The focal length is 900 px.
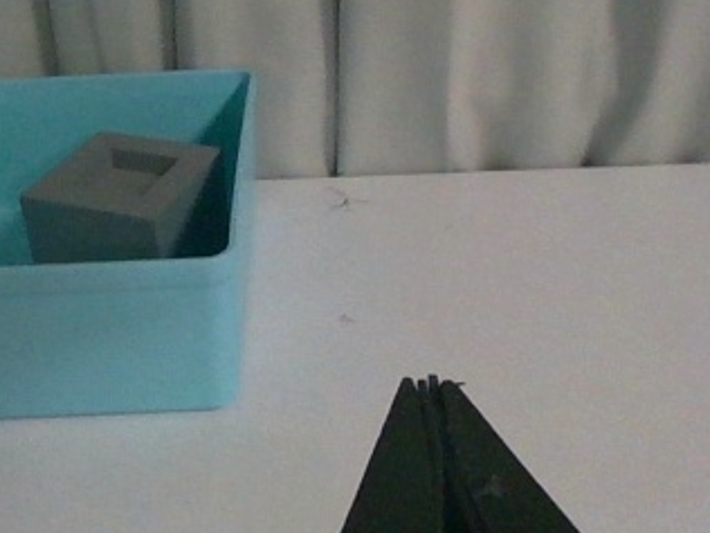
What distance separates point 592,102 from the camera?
2.256 ft

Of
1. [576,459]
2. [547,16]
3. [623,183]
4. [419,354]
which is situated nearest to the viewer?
[576,459]

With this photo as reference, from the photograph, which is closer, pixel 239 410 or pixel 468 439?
pixel 468 439

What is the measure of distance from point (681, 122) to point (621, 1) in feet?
0.381

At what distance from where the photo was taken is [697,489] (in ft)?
1.464

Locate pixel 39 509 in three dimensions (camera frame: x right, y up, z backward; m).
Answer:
(-0.153, -0.117, -0.435)

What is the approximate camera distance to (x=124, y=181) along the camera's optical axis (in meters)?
0.523

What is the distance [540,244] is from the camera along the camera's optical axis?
0.622m

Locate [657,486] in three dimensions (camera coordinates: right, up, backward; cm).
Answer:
(14.6, -10.6, -44.7)

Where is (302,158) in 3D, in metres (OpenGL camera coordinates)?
(-0.041, 0.084, -0.689)

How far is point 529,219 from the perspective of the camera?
64.7 cm

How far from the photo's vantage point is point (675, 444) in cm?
47.1

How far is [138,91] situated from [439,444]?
0.564 metres

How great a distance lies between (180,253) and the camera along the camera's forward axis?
52.0 centimetres

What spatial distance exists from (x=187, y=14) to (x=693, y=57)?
1.195 feet

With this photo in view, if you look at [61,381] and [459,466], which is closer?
[459,466]

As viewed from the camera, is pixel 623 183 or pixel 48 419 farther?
pixel 623 183

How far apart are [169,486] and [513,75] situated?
1.293 ft

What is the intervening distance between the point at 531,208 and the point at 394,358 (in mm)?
197

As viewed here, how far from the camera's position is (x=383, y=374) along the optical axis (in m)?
0.513

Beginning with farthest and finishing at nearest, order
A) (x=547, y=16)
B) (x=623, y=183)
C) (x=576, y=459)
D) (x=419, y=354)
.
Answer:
(x=623, y=183)
(x=547, y=16)
(x=419, y=354)
(x=576, y=459)

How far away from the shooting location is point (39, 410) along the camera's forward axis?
0.480 metres

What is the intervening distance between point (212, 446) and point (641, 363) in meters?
0.246
